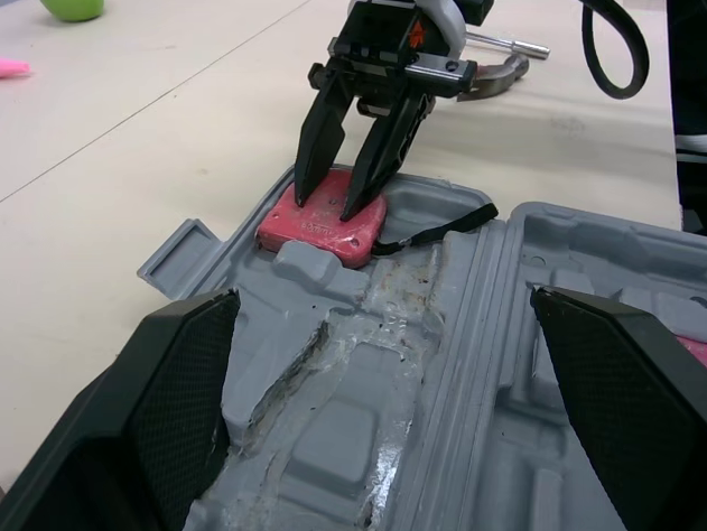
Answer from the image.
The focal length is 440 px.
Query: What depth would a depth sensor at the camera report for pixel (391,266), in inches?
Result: Roughly 8.5 inches
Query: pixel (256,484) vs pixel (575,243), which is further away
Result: Pixel (575,243)
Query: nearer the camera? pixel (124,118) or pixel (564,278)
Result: Pixel (564,278)
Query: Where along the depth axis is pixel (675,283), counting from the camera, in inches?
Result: Roughly 7.8 inches
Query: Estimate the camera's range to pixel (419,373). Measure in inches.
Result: Roughly 6.8 inches
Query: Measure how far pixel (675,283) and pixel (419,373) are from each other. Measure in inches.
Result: Roughly 5.1 inches
